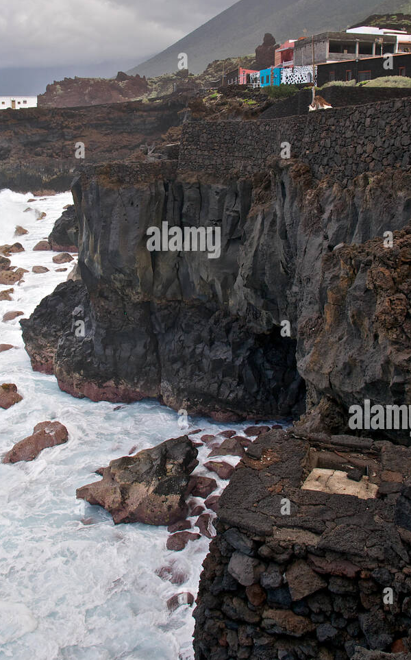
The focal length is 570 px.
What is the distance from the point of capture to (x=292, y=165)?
47.1 feet

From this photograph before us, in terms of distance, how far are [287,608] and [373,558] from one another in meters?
1.17

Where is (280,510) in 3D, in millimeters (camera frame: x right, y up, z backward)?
(908, -2178, -7206)

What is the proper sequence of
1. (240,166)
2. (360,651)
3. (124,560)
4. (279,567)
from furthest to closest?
(240,166) > (124,560) > (279,567) > (360,651)

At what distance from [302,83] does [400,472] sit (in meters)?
29.7

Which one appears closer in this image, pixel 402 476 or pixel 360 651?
pixel 360 651

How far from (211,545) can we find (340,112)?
372 inches

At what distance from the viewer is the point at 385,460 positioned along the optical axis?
7768mm

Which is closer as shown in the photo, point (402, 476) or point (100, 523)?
point (402, 476)

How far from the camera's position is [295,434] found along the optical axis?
29.3 feet

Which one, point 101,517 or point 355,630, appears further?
point 101,517

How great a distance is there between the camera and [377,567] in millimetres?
6380

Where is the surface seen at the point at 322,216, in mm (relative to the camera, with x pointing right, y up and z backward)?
(2655, 2565, -12698)

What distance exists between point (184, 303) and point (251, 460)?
44.1 ft

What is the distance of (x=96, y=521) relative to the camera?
50.0 feet

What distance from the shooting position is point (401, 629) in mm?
6214

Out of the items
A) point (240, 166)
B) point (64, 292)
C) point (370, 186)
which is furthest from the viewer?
point (64, 292)

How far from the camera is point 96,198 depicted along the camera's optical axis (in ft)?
68.5

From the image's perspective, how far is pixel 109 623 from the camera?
40.4 ft

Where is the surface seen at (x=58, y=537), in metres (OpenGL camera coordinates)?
(-3.70, -5.18, -14.67)

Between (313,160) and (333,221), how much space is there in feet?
8.10

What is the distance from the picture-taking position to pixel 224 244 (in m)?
19.1

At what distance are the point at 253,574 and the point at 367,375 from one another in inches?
157
